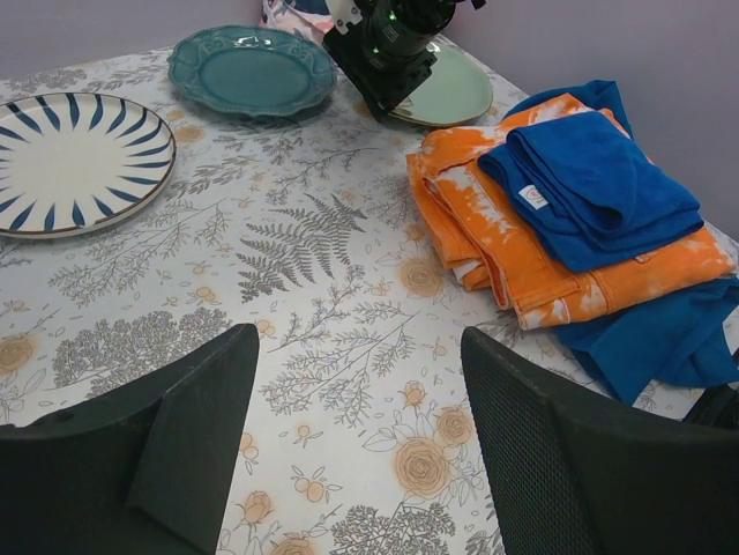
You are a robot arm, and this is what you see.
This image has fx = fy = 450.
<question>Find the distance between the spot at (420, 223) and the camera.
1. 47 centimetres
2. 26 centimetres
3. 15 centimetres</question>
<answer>1.</answer>
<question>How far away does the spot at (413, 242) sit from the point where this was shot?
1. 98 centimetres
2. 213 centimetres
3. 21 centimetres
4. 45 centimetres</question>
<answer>4.</answer>
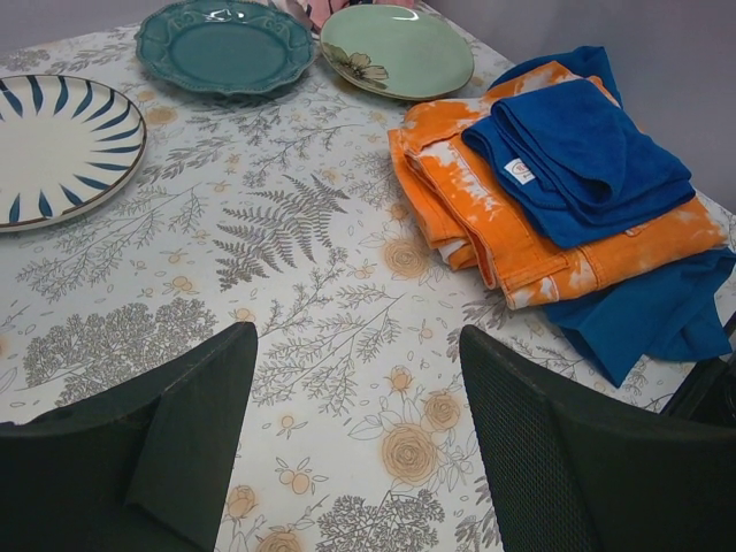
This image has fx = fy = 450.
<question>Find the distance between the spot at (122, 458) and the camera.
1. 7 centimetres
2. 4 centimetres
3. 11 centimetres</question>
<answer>1.</answer>
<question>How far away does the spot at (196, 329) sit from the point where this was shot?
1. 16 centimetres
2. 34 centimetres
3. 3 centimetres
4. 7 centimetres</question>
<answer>2.</answer>
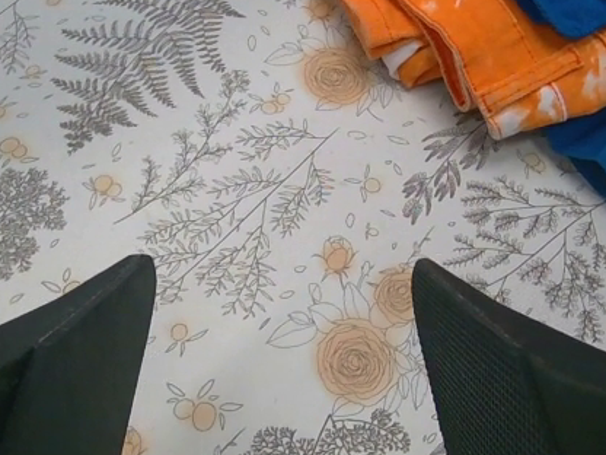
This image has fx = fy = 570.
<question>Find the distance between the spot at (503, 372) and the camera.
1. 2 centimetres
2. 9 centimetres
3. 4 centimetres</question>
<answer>2.</answer>
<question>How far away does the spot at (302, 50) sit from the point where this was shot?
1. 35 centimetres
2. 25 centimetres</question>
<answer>1.</answer>
